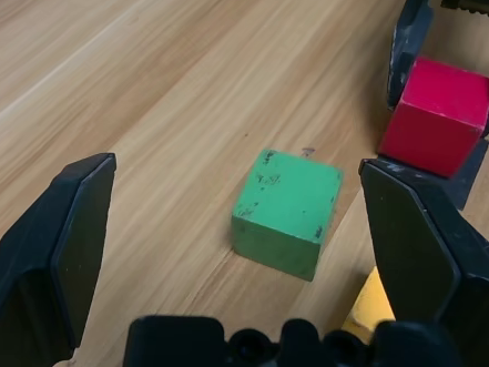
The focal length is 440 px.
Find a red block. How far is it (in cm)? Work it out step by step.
Position in the image: (439, 116)
Edge pixels: (420, 168), (459, 69)
Size in the image = √((459 − 420)² + (168 − 69)²) = 106 px
Real size ≈ 5.5 cm
Distance = focal length × real size / size in the image = 440 × 5.5 / 106 = 22.8 cm
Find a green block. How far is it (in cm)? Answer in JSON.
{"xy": [282, 215], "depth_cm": 18.7}
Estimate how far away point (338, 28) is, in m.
0.322
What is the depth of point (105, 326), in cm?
20.3
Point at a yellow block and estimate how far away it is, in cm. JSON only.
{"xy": [370, 309], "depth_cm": 15.9}
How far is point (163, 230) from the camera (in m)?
0.233
